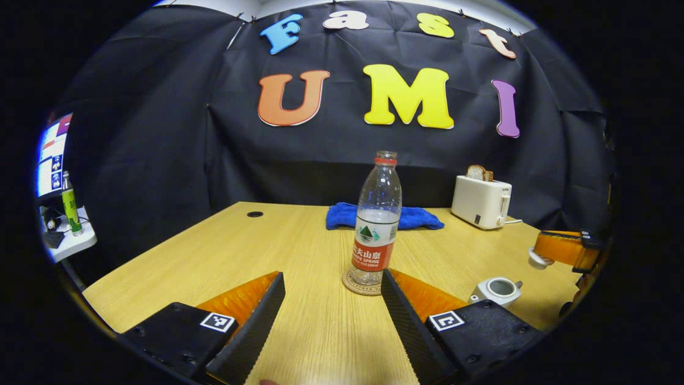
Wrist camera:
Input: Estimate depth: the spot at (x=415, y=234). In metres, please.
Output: About 0.454 m from the camera.
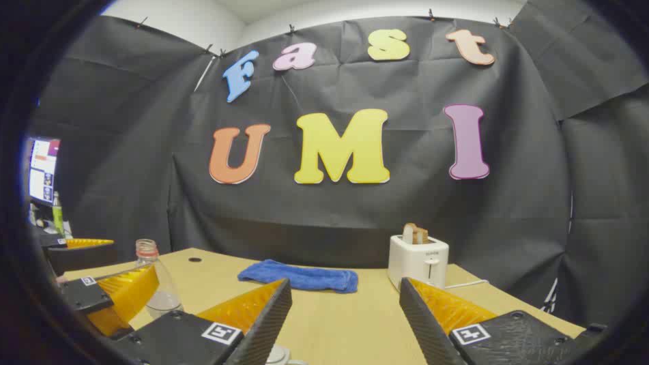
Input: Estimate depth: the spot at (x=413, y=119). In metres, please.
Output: About 0.720 m from the camera.
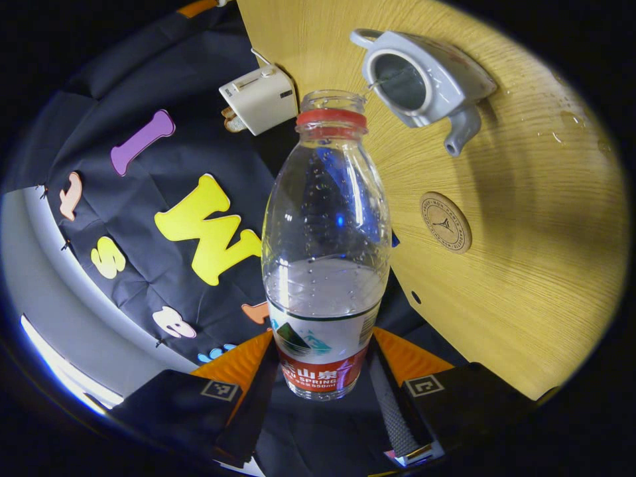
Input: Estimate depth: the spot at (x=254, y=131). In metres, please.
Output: About 0.450 m from the camera.
